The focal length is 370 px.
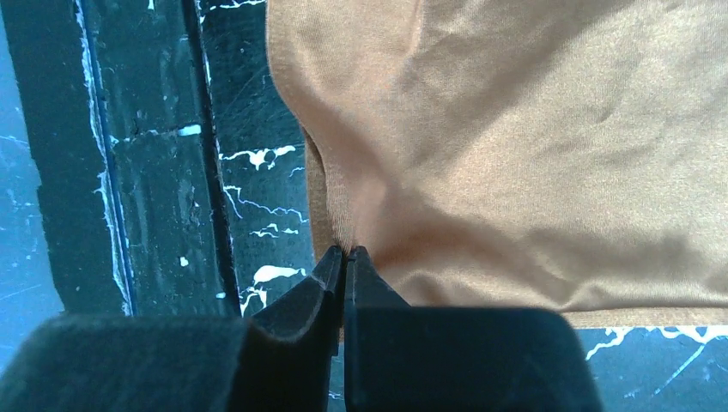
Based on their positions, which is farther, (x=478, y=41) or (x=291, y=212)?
(x=291, y=212)

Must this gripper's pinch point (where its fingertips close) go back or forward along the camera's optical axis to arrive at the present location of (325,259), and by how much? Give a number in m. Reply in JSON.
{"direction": "back", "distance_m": 0.025}

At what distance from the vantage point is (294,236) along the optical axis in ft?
0.659

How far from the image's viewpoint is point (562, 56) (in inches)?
6.38

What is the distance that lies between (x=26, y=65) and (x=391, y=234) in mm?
244

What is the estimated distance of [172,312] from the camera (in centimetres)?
22.2

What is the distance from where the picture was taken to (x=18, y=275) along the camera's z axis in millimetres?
243

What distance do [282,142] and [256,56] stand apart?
47 mm

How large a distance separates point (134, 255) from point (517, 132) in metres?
0.225

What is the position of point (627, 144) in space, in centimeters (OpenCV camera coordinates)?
(11.5, -2.8, 16.1)

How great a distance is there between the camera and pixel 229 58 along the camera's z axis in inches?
7.78

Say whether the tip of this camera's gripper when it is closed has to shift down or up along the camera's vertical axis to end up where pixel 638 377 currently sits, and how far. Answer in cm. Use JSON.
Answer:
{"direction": "down", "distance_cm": 6.1}

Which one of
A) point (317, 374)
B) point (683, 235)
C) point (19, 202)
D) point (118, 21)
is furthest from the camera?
point (19, 202)

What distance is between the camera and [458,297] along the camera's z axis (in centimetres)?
17.8

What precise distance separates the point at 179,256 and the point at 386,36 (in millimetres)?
167

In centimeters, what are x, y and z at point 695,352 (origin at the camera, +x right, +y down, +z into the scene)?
(15.0, 6.5, 16.7)

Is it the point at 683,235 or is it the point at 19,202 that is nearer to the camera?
the point at 683,235

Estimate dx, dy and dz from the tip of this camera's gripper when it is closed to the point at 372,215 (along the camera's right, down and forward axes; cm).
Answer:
(1.1, -1.5, 3.1)

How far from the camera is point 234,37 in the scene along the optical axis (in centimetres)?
19.6

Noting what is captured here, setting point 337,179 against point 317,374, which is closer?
point 317,374

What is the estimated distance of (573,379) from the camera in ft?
0.098

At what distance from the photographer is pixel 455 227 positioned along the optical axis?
176 mm

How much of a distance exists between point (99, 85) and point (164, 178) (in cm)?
6.8

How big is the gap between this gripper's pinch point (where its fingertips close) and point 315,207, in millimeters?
50

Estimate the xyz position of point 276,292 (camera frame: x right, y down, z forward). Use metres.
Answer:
(-0.049, 0.046, 0.206)

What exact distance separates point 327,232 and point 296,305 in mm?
106

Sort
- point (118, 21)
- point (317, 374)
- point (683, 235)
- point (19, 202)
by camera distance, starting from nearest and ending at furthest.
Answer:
1. point (317, 374)
2. point (683, 235)
3. point (118, 21)
4. point (19, 202)
